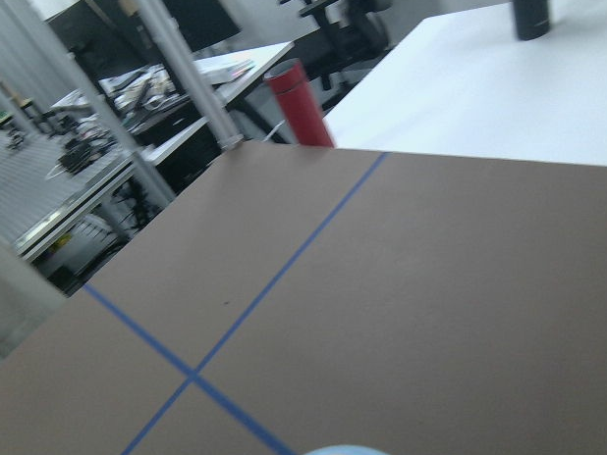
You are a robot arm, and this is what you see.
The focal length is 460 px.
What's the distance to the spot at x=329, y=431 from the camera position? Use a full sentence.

Looking through the camera, the spot at x=329, y=431 is about 0.385 m away.

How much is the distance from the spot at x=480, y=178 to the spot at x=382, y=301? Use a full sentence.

The direct distance between the spot at x=480, y=178 and the spot at x=382, y=301 works out to 0.194 m.

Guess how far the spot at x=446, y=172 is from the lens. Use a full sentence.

From where the picture was taken, the spot at x=446, y=172 is about 0.567 m away.

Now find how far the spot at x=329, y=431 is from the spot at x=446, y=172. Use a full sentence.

The segment joining the spot at x=446, y=172 and the spot at x=329, y=431 has a length of 0.341 m.

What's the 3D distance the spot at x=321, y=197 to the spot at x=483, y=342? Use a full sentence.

The distance from the spot at x=321, y=197 to the spot at x=483, y=342 is 0.326 m.

